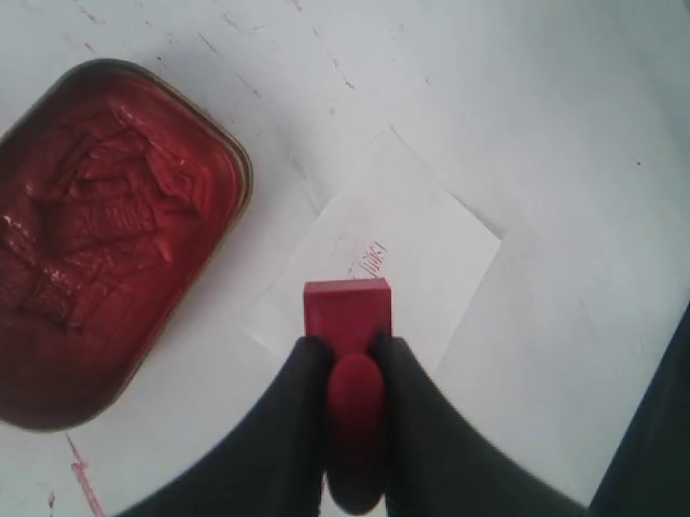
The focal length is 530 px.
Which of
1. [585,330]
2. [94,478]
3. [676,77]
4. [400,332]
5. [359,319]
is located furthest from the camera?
[676,77]

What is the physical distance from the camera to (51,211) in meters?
0.19

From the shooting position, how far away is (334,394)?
0.10m

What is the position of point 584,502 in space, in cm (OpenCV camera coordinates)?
(15.4, 17.1, 34.3)

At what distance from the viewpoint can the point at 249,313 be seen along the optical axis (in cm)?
23.8

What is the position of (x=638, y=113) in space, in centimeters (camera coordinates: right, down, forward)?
(26.3, -10.8, 47.8)

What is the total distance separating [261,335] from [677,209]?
1.392 ft

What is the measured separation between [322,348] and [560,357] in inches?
11.48

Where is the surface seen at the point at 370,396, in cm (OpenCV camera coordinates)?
(0.5, 2.9, 9.5)

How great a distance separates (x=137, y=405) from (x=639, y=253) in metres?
0.40

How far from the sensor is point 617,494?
356 mm

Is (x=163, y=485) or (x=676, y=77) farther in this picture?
(x=676, y=77)

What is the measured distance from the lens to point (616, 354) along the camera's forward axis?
39.0 cm

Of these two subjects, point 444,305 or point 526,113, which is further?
point 526,113

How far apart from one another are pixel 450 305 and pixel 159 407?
16.7 centimetres

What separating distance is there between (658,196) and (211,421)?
1.405 feet

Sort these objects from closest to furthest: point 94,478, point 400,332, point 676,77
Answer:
1. point 94,478
2. point 400,332
3. point 676,77

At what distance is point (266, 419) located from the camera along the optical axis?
0.08 m

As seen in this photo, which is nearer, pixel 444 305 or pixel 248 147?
pixel 248 147

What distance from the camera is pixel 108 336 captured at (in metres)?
0.20

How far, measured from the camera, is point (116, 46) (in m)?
0.23

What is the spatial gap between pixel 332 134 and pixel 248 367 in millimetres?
127

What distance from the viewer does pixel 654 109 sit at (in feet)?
1.63
